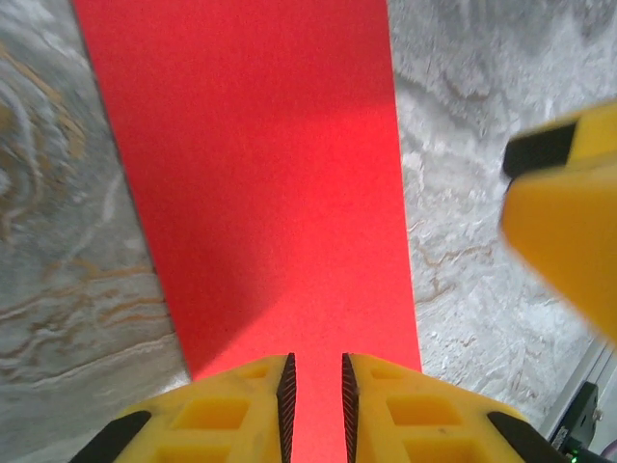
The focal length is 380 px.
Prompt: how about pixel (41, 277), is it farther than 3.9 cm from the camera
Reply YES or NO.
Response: YES.

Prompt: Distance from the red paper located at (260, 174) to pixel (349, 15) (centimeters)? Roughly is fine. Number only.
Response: 6

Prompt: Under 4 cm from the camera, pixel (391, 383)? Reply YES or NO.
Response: NO.

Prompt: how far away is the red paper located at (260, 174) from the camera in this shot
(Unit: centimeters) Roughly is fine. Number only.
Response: 10

